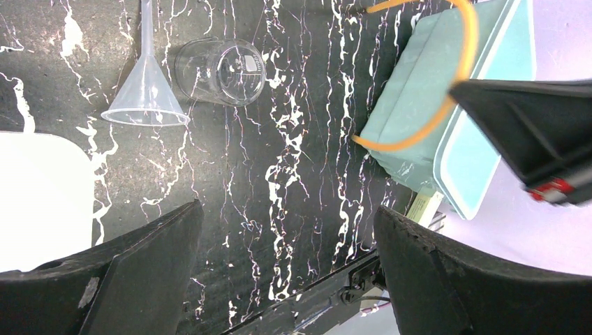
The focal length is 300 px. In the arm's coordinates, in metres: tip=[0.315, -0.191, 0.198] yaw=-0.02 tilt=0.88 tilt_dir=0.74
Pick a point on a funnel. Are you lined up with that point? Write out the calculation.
Funnel: pixel (143, 91)
Spot straight below the gripper: (158, 143)
Error right in the image ≈ -0.018 m
Error up in the image ≈ 0.051 m
Image right, in the arm's axes = (cos(yaw), sin(yaw)) = (cos(-0.02), sin(-0.02)) = (1.000, -0.020)
Image up, in the arm's axes = (-sin(yaw), cos(yaw)) = (0.020, 1.000)
Move = error right × image right + error up × image up = -0.018 × (1.000, -0.020) + 0.051 × (0.020, 1.000) = (-0.017, 0.051) m
Goal = tip + move = (0.315, -0.191) + (-0.017, 0.051) = (0.298, -0.140) m
Distance to move = √((-0.017)² + 0.051²) = 0.054 m
Lined up (within 0.02 m)? 0.054 ≥ 0.02, so no
